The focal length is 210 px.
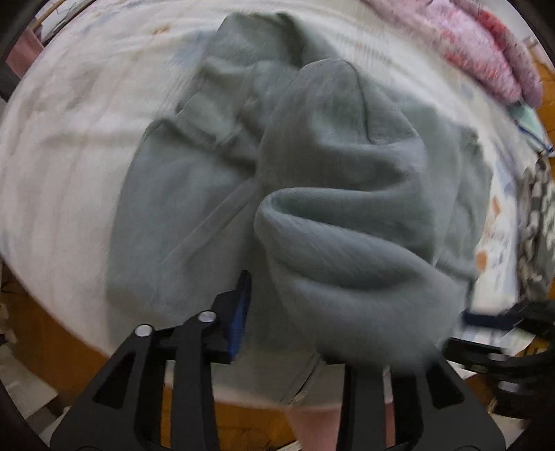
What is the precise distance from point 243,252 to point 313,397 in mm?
184

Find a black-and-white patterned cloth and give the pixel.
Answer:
[538, 226]

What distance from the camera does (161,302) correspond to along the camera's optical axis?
0.162 meters

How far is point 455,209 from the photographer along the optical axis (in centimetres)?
21.8

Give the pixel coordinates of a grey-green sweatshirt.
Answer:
[312, 167]

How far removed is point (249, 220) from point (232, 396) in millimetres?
192

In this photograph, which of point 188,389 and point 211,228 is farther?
point 211,228

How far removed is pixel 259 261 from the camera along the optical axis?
17.6cm

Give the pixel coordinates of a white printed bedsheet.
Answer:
[69,156]

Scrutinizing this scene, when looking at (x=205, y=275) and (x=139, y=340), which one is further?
(x=205, y=275)

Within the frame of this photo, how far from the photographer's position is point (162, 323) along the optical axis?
0.526ft

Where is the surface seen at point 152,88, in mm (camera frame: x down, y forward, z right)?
(-169, 191, -155)

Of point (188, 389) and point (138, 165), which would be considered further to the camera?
point (138, 165)

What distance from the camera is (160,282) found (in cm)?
16.4

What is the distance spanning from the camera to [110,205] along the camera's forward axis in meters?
0.171

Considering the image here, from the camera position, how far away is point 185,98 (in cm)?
19.1

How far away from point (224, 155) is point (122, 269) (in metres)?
0.149

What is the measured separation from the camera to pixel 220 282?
17.1 cm

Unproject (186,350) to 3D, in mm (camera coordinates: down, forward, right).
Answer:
(45, 61, -32)
